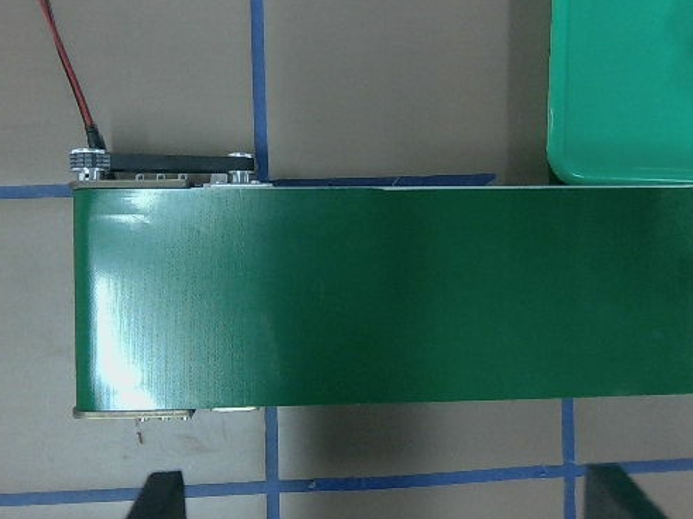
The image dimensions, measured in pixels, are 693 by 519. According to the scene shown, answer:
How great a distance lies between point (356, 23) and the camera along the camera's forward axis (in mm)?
517

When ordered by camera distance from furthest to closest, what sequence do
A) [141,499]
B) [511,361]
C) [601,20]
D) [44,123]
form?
[601,20] → [44,123] → [511,361] → [141,499]

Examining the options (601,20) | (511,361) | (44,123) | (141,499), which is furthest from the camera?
(601,20)

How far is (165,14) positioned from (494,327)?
0.344m

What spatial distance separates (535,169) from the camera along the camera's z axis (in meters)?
0.533

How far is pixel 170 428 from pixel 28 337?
0.130 meters

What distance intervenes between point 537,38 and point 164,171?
1.027 ft

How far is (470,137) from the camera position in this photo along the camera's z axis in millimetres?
527

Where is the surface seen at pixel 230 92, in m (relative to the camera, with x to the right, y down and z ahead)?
(-0.091, -0.132, 0.511)

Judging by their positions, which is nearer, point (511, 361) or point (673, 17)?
point (511, 361)

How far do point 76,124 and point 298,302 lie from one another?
22.9cm

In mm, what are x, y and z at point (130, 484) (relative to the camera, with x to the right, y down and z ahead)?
(-170, 178, 515)

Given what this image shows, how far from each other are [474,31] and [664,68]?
0.159 metres

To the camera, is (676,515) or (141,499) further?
(676,515)

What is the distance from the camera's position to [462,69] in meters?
0.525

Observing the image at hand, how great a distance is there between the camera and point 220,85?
1.673 ft

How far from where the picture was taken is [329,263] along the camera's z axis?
446 millimetres

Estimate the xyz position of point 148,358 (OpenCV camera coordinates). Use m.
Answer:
(-0.133, 0.067, 0.438)

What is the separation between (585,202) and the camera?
458 mm

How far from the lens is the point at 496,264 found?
0.454 meters

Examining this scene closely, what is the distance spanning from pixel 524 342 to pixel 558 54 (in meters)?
0.226

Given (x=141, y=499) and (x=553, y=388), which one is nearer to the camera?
(x=141, y=499)

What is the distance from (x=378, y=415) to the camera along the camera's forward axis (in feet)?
1.733
